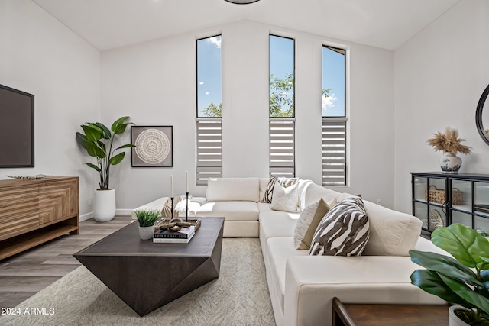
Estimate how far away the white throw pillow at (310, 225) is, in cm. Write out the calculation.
Edge pixels: (322, 198), (296, 249)
True span ≈ 41.2 cm
Apparent span = √((322 - 296)² + (249 - 198)²) = 57 px
Focal length ≈ 250 px
Depth = focal length × true span / apparent span = 250 × 41.2 / 57 = 180.7 cm
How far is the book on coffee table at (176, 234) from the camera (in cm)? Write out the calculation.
Edge pixels: (153, 236), (194, 231)
True span ≈ 31.7 cm
Apparent span = √((194 - 153)² + (236 - 231)²) = 41 px
Depth = focal length × true span / apparent span = 250 × 31.7 / 41 = 193.3 cm
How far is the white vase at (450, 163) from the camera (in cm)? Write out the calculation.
Edge pixels: (440, 162), (462, 162)
True span ≈ 26.6 cm
Apparent span = 462 - 440 = 22 px
Depth = focal length × true span / apparent span = 250 × 26.6 / 22 = 302.3 cm
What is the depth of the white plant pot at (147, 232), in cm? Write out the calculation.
Edge pixels: (138, 231), (154, 231)
True span ≈ 12.4 cm
Apparent span = 154 - 138 = 16 px
Depth = focal length × true span / apparent span = 250 × 12.4 / 16 = 193.8 cm
